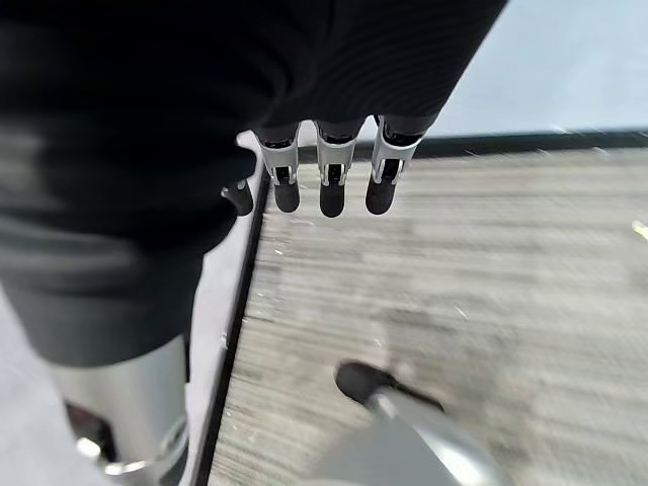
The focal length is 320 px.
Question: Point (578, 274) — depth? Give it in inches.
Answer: From the viewpoint of this photo, point (578, 274) is 20.4 in away.

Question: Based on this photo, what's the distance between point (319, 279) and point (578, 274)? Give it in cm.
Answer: The distance separating point (319, 279) and point (578, 274) is roughly 44.2 cm.

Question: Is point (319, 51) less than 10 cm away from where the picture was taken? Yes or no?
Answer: Yes.

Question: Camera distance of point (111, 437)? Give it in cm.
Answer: Measured from the camera, point (111, 437) is 6.6 cm away.

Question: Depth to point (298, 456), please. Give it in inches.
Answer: The depth of point (298, 456) is 23.8 in.

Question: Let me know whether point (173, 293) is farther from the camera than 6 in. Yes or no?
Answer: No.

